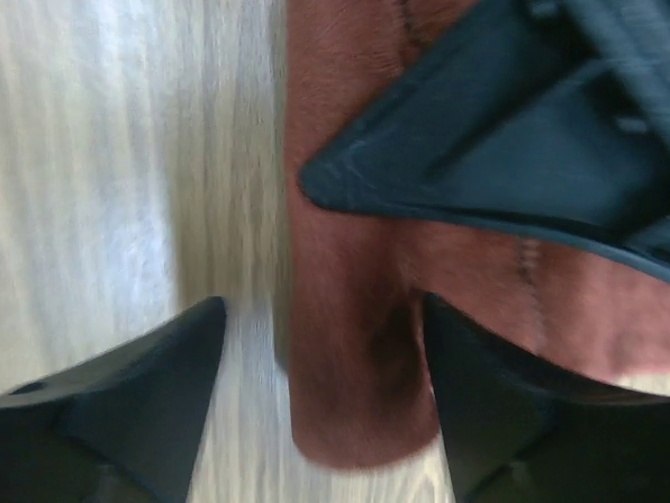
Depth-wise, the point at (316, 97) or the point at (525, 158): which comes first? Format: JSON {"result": "point at (525, 158)"}
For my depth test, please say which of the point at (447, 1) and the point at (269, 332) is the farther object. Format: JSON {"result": "point at (269, 332)"}
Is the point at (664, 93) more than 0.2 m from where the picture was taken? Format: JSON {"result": false}
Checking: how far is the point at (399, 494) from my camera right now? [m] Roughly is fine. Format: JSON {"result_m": 0.20}
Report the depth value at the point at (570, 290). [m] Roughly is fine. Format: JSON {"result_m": 0.17}
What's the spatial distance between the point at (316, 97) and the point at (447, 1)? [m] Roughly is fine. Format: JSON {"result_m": 0.05}
